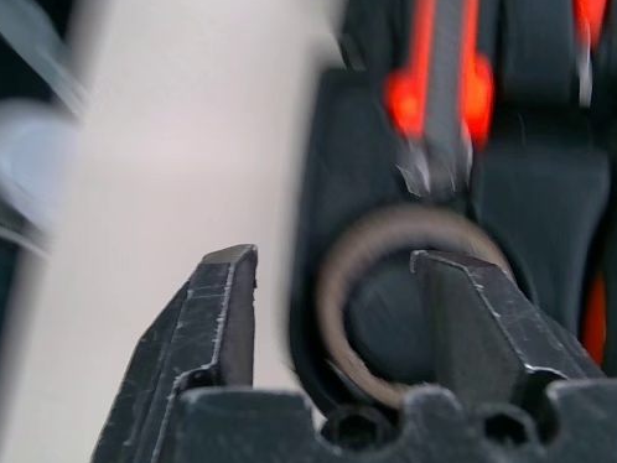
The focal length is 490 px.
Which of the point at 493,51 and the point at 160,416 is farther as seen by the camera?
the point at 493,51

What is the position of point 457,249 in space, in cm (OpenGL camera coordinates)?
(4.0, -0.5, -13.0)

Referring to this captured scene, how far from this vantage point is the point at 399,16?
5.97 inches

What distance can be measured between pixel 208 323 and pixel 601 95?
0.141 meters

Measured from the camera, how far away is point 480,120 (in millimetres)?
143

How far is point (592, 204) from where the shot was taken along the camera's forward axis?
136mm

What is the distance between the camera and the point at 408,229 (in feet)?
0.424

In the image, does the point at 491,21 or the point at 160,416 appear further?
the point at 491,21

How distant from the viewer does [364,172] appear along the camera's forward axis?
0.447ft

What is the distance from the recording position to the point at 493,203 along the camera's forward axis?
0.136 metres

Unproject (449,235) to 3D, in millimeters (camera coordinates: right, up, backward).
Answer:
(37, -1, -130)

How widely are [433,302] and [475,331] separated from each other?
0.032m

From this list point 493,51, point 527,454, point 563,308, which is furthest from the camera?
point 493,51

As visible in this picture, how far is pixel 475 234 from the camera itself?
0.430 feet

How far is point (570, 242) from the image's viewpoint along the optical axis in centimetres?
13.3

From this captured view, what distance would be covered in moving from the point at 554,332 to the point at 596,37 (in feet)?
0.407

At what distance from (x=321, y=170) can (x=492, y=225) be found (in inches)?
1.94

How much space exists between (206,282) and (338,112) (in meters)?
0.082

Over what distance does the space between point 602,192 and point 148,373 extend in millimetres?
132

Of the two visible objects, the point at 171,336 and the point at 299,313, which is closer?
the point at 171,336

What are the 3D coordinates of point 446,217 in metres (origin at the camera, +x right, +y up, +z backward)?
(0.037, 0.004, -0.132)

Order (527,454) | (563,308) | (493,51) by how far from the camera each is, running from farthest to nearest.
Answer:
(493,51)
(563,308)
(527,454)

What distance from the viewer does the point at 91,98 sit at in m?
0.208
